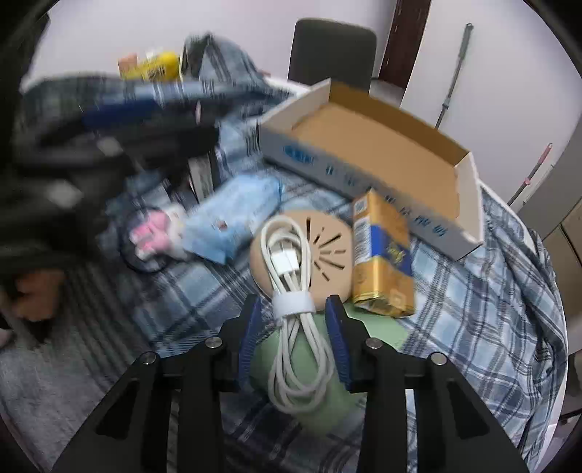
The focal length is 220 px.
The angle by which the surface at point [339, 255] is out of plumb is 80 degrees.
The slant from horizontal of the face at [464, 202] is 83 degrees.
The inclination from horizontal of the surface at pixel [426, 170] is 4 degrees.
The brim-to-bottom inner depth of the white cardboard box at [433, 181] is 40 mm.
